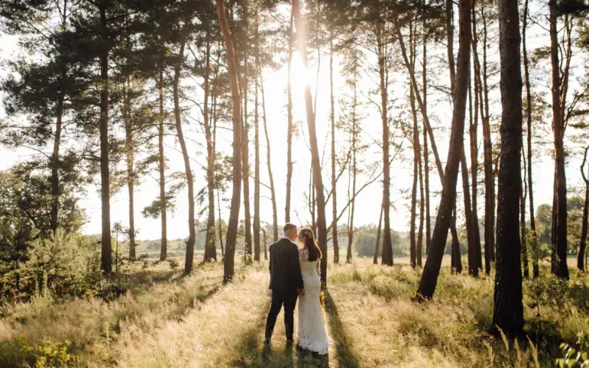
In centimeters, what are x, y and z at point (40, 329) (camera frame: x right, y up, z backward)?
(-406, -233, -625)

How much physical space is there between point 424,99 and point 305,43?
7.52 m

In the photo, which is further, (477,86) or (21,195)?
(477,86)

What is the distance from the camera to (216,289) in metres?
11.4

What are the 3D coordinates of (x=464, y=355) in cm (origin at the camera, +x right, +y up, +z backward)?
(235, -239, -581)

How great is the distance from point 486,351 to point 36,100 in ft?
51.6

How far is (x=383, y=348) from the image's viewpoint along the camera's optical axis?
6.34 meters

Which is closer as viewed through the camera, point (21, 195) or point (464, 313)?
point (464, 313)

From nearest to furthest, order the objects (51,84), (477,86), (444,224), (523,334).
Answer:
1. (523,334)
2. (444,224)
3. (51,84)
4. (477,86)

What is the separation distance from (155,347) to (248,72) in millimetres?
16664

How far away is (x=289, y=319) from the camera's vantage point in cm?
681

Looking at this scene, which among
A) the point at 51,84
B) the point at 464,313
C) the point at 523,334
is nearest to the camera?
the point at 523,334

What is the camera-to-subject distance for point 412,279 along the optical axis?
12.9 meters

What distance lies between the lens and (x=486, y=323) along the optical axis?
718 centimetres

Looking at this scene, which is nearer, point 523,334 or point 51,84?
point 523,334

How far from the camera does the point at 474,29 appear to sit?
52.1 ft

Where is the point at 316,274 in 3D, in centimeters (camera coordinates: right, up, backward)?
(37, -158, -710)

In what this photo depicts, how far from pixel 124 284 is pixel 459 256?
13.2 meters

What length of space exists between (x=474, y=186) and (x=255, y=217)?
11205 millimetres

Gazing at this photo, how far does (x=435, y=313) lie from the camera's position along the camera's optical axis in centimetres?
772

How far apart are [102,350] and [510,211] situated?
6.54 m

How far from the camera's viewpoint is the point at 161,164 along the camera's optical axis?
23.7m

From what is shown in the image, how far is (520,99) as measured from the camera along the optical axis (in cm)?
692
